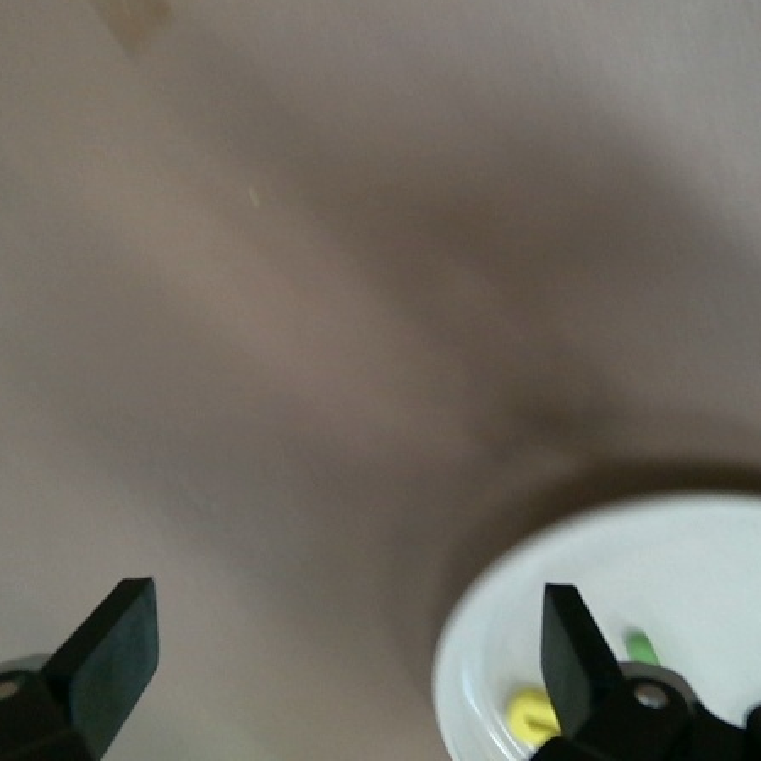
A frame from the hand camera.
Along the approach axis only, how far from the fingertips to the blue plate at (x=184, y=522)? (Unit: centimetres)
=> No blue plate in this image.
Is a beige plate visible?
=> Yes.
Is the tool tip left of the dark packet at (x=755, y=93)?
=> Not in frame.
